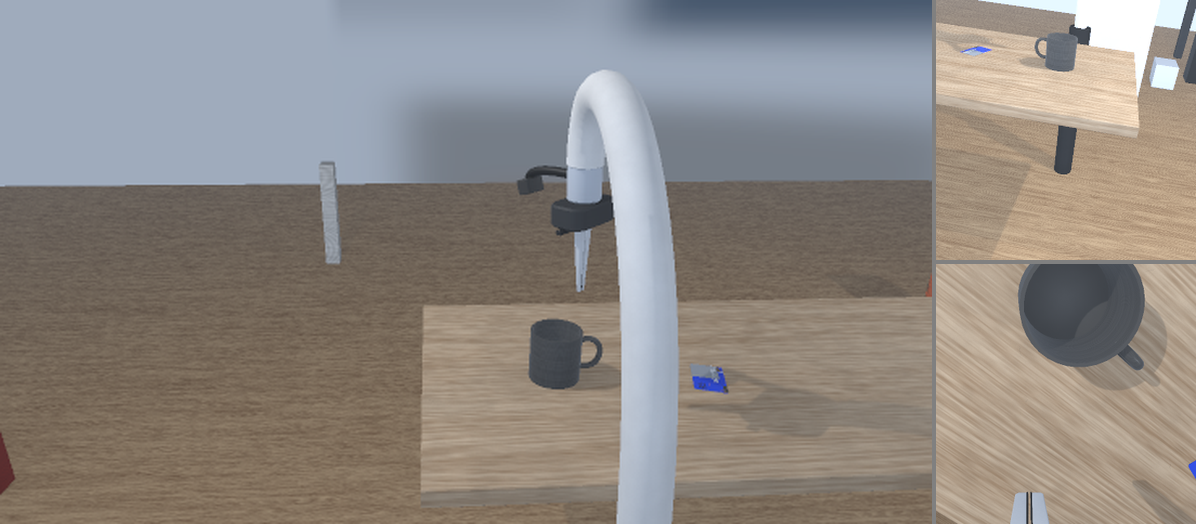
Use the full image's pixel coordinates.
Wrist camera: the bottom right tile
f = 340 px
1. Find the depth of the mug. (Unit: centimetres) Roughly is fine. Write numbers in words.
thirty-two centimetres
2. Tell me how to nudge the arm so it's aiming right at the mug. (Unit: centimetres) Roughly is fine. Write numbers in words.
right: five centimetres / up: seven centimetres
